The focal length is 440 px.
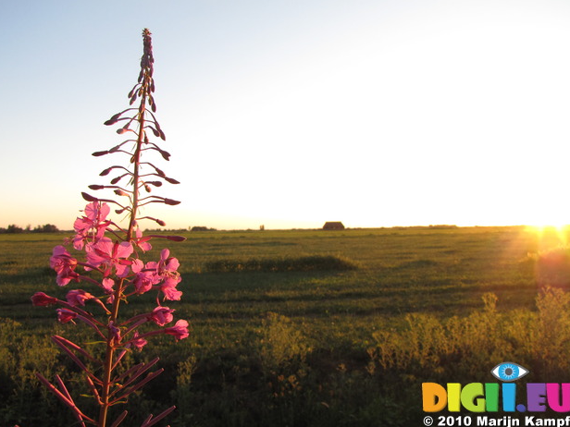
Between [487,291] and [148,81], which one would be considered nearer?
[148,81]

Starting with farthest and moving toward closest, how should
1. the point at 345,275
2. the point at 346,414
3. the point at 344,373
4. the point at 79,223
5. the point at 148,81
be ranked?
the point at 345,275 → the point at 344,373 → the point at 346,414 → the point at 148,81 → the point at 79,223

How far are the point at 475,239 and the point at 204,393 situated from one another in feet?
137

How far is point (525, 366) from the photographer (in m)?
6.65

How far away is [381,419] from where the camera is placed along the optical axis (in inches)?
221

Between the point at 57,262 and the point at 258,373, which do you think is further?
the point at 258,373

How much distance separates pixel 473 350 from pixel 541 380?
109cm

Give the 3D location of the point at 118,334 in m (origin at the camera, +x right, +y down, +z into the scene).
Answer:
(-0.68, 0.49, 1.77)

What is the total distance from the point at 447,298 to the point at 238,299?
6.87 meters

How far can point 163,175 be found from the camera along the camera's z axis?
6.93 ft

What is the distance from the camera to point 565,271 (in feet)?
60.1

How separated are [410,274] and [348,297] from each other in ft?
19.1

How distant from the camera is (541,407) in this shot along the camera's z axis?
582 cm

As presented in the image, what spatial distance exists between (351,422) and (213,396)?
2.15m

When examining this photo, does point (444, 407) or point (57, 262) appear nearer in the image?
point (57, 262)

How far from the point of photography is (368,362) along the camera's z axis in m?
7.41

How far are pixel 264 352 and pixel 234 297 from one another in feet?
25.3

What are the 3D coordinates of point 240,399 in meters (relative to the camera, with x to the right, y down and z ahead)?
(-0.66, 2.76, 6.45)

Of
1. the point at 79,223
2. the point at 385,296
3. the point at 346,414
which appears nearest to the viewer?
the point at 79,223

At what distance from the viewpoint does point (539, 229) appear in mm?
72407

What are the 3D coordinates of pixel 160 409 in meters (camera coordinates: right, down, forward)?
(-1.79, 2.83, 6.27)

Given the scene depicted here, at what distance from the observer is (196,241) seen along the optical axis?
1877 inches

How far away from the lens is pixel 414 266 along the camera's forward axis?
22.4 metres
